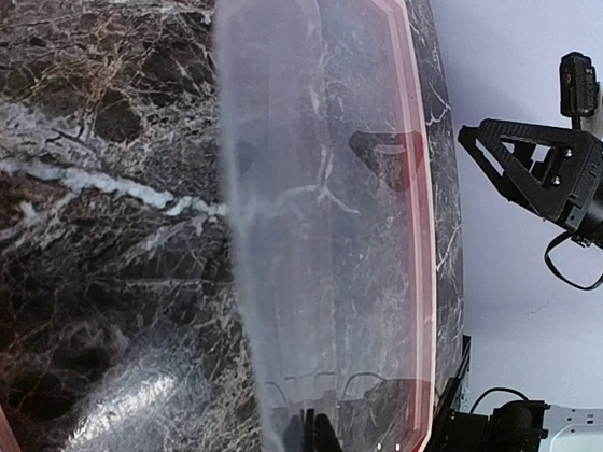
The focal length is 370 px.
depth of the point at (340, 214)
(Unit: centimeters) 21.0 cm
depth of the point at (517, 438)
(Unit: centimeters) 35.4 cm
What's the depth of the point at (73, 62) in this frame (centimeters)? 8.6 cm
In terms of distance from the camera, does the point at (544, 351) exceed the point at (475, 153)? Write 1 for yes and 0 for no. 1
Find the depth of the point at (443, 155). (Unit: centimeters) 43.3 cm
Estimate depth: the point at (42, 437). (Unit: centimeters) 7.4 cm
